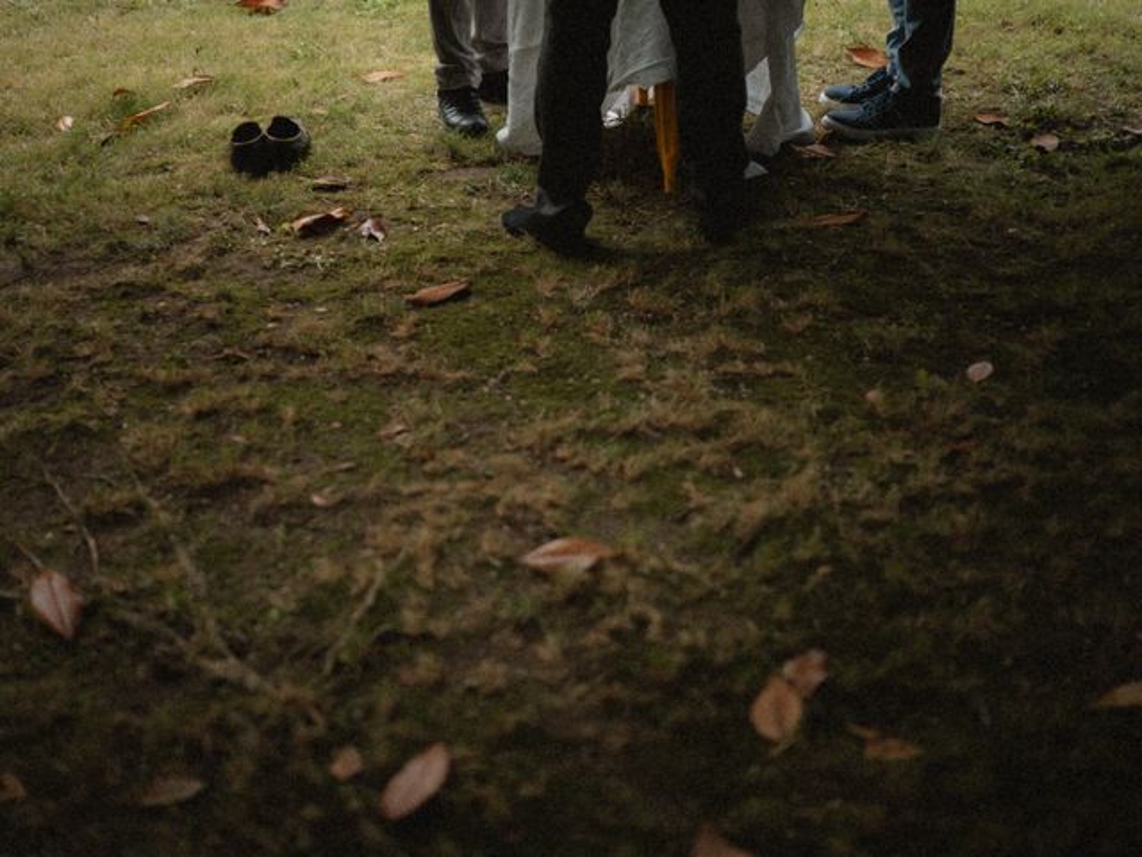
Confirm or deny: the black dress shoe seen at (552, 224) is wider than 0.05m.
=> Yes
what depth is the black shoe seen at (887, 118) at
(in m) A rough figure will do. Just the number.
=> 2.6
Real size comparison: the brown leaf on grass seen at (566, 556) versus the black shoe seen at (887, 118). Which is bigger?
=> black shoe
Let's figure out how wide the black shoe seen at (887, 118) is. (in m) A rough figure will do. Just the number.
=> 0.1
